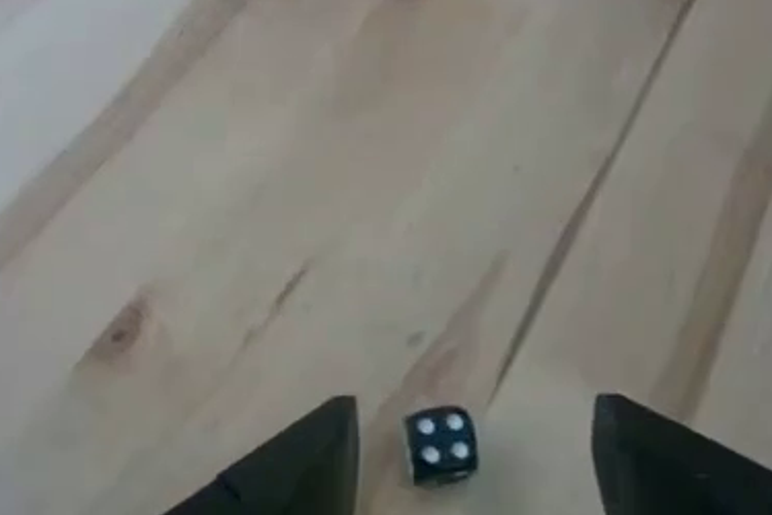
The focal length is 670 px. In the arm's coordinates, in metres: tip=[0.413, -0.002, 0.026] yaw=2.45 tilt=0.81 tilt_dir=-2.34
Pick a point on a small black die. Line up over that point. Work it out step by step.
Small black die: pixel (445, 448)
Where the gripper would land: (455, 465)
Error right in the picture ~ -0.003 m
Error up in the picture ~ 0.003 m
Picture right, in the arm's axes = (cos(yaw), sin(yaw)) = (cos(2.45), sin(2.45)) = (-0.770, 0.638)
Picture up, in the arm's axes = (-sin(yaw), cos(yaw)) = (-0.638, -0.770)
Move = error right * picture right + error up * picture up = -0.003 * (-0.770, 0.638) + 0.003 * (-0.638, -0.770) = (0.000, -0.004) m
New position = tip + move = (0.413, -0.002) + (0.000, -0.004) = (0.413, -0.006) m
Distance to move = sqrt(0.000**2 + (-0.004)**2) = 0.004 m
Already lined up (within 0.02 m)? 0.004 < 0.02, so yes
